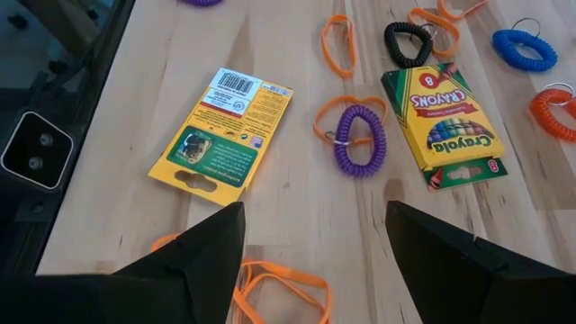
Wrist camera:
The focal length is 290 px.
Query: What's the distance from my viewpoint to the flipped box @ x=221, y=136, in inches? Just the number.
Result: 9.1
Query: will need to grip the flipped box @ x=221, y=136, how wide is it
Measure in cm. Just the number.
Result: 7.3
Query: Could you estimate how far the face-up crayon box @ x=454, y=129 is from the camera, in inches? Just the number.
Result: 9.5
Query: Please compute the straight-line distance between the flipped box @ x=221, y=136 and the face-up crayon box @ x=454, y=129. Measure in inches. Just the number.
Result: 7.5
